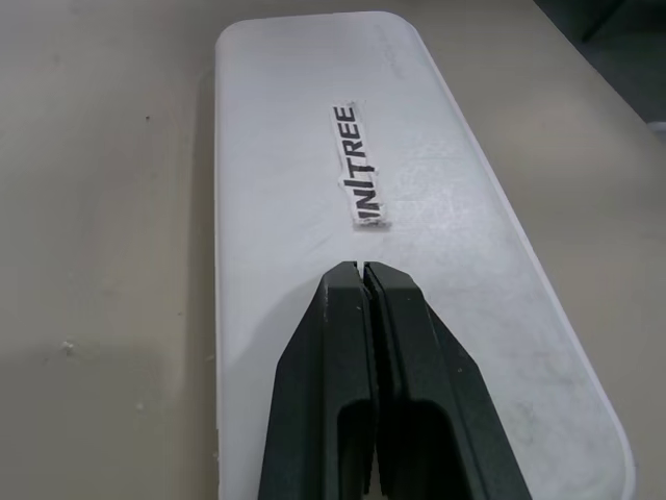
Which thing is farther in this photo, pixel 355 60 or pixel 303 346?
pixel 355 60

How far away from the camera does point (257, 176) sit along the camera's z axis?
0.385ft

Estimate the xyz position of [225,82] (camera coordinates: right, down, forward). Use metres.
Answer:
(-0.038, -0.059, 0.142)

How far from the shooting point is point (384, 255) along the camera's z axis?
4.06 inches

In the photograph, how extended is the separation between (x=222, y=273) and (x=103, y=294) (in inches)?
1.42

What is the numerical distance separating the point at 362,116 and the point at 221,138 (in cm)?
4.6

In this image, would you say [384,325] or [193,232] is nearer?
[384,325]

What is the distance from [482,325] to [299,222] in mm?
52

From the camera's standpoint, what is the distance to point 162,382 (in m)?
0.10

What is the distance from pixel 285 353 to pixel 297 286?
0.102 feet

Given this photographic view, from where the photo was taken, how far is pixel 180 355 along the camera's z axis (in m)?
0.10

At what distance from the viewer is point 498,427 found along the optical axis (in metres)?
0.06

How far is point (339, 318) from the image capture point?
0.07 metres

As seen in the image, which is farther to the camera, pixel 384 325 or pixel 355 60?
pixel 355 60

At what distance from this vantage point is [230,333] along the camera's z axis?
0.10m

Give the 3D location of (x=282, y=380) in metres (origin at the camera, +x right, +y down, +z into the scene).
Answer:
(-0.008, 0.020, 0.065)

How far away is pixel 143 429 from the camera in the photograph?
3.72 inches
